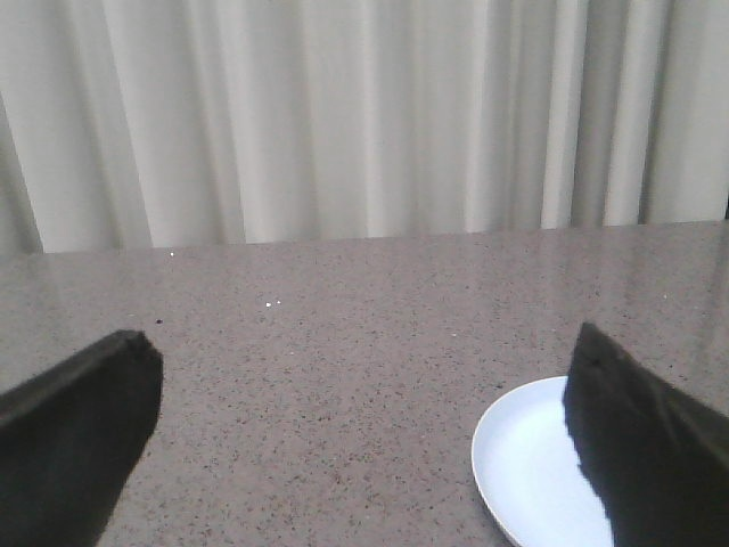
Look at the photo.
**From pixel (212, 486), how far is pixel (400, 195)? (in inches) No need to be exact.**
around 18 inches

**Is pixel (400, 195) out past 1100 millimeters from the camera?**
no

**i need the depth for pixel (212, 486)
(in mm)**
around 379 millimeters

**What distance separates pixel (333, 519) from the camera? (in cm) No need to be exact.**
around 35 centimeters

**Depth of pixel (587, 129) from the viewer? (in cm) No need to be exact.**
around 72 centimeters

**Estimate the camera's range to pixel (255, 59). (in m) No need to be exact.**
around 0.68 meters

